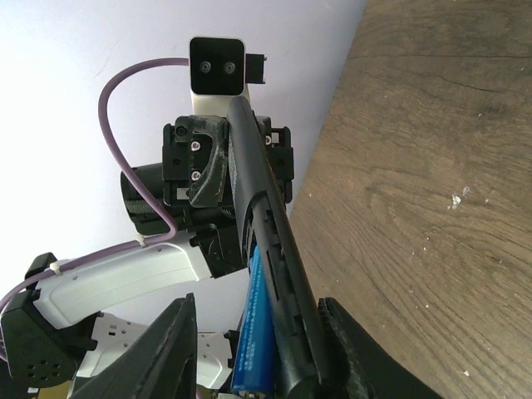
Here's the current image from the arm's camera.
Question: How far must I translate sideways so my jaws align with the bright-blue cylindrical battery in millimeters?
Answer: 3 mm left

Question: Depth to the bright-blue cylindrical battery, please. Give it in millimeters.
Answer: about 67 mm

